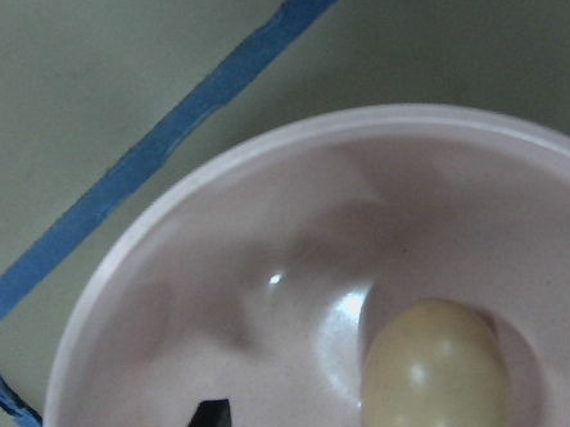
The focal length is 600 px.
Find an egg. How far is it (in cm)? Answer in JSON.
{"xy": [435, 400], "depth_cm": 16.2}
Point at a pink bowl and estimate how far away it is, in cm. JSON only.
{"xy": [248, 291], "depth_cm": 16.9}
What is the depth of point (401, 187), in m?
0.16
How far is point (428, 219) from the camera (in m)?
0.17
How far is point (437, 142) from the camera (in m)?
0.13
